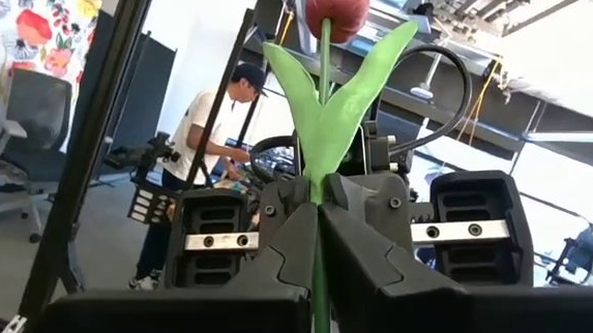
Checking: how far is the person seen at (212, 135) from my camera right now? Measure in metres.
1.80 m
Relative to the camera, is the spot at (221, 128) nearer than the spot at (476, 62)?
yes
How far away does the spot at (350, 228) sit from the point where this was shot? Measure in metres.
0.09 m
Assess if the spot at (341, 295) is at a larger distance from the camera than the spot at (478, 19).
no
Can you tell how far the spot at (155, 240) is from the camera? Measure in metres.
1.94 m
what depth is the spot at (96, 117) at
Measure in metres.
0.55 m
